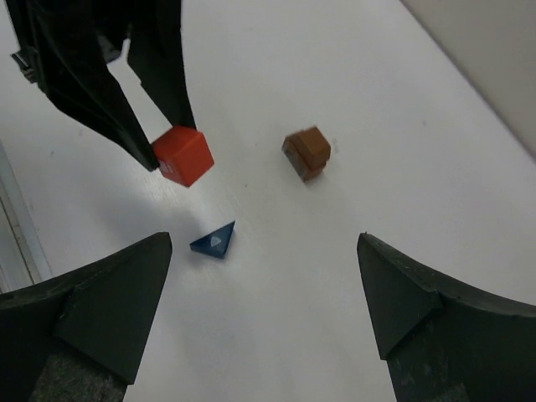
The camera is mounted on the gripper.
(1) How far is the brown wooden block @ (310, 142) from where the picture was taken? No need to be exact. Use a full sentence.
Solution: The brown wooden block @ (310, 142) has a depth from the camera of 0.41m.
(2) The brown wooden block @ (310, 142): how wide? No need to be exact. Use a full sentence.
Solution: A grasp on the brown wooden block @ (310, 142) requires a jaw opening of about 0.04m.
